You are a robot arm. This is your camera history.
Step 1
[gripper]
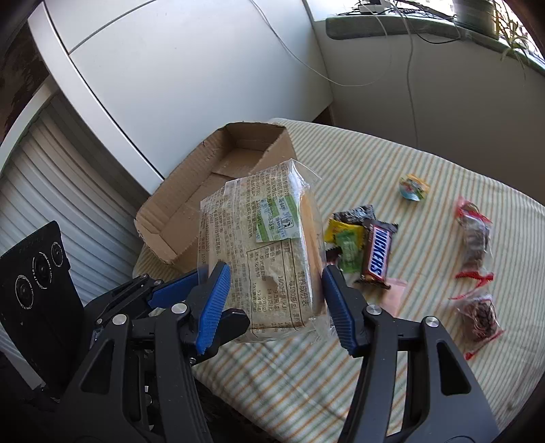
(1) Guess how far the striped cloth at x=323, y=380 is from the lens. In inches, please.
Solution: 5.7
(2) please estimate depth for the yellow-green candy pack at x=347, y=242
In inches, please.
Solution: 8.4
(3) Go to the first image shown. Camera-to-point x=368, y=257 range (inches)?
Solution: 7.4
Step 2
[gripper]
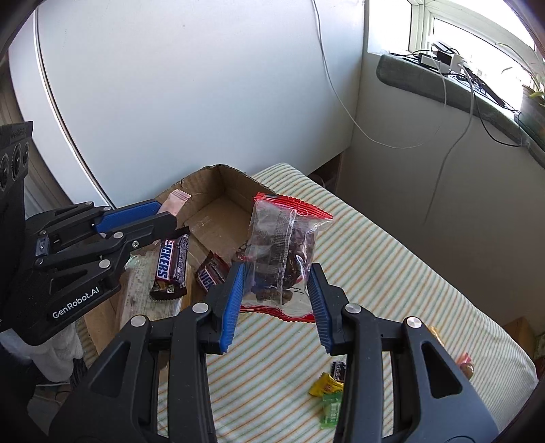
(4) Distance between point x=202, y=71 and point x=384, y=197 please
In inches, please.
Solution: 23.4
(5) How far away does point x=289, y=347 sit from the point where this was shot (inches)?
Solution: 7.0
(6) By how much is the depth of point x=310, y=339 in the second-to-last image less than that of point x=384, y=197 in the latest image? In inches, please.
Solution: 16.4
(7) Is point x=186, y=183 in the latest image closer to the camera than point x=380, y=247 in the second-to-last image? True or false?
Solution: false
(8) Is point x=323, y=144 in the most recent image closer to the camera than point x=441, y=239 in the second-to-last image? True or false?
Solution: false
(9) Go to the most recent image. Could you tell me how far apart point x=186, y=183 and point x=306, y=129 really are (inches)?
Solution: 11.2
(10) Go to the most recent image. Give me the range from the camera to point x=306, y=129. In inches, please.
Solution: 16.6
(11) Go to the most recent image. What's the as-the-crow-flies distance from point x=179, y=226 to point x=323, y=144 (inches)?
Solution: 15.6
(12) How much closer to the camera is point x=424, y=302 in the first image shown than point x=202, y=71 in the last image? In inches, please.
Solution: 2.1
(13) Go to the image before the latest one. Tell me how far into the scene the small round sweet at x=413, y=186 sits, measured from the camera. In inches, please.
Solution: 8.3
